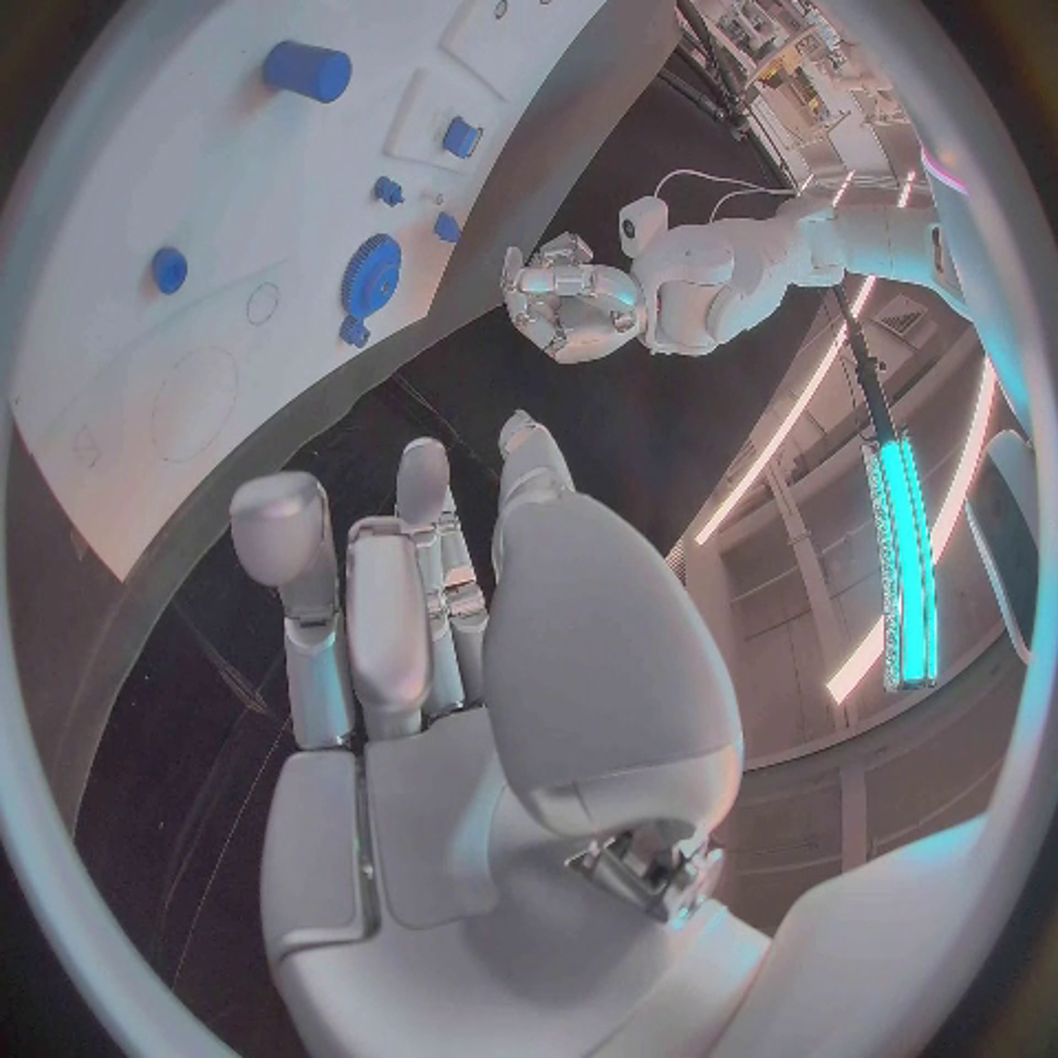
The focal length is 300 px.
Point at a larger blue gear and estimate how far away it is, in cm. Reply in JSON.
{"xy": [373, 274], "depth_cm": 17.9}
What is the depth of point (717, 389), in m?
0.988
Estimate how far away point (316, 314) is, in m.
0.167
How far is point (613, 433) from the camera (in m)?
1.063
